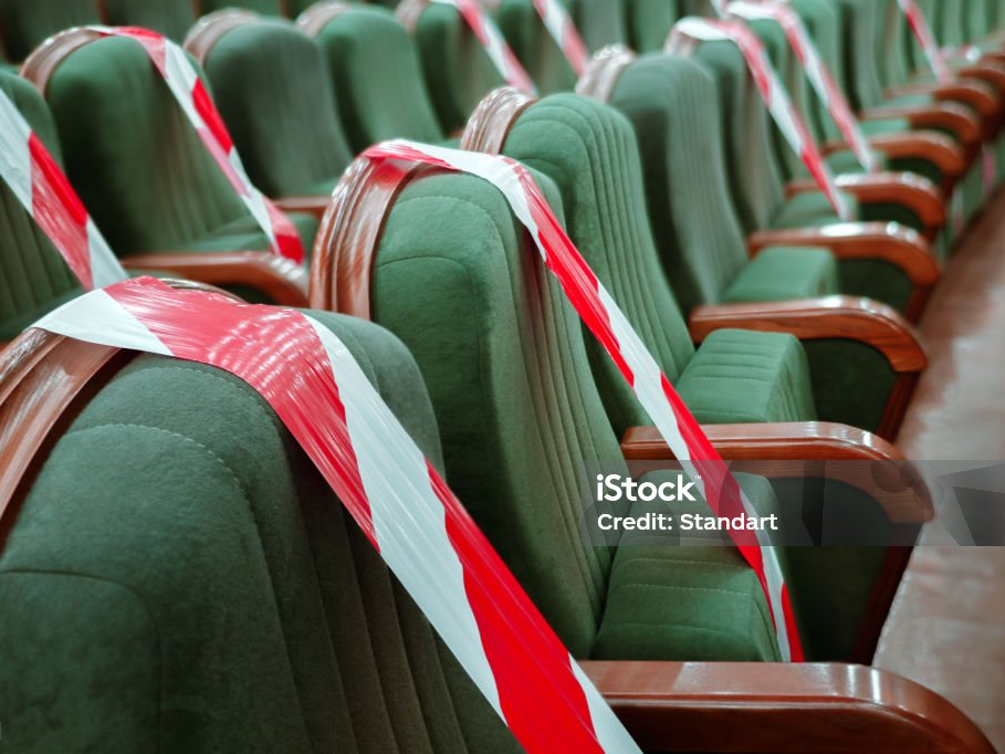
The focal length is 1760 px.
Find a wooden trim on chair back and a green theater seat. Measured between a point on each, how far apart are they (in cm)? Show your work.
Wooden trim on chair back: at (354, 236), depth ≈ 190.7 cm
Green theater seat: at (215, 584), depth ≈ 131.7 cm
Difference in the image plane ≈ 31.4 cm
Depth difference = 190.7 - 131.7 = 59.0 cm
Straight-line distance = √(difference in the image plane² + depth difference²) = √(31.4² + 59.0²) = 66.8 cm
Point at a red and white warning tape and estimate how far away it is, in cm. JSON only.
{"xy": [619, 354], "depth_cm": 213.0}
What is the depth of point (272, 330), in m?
1.49
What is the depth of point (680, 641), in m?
2.02
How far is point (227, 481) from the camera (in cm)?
136.0
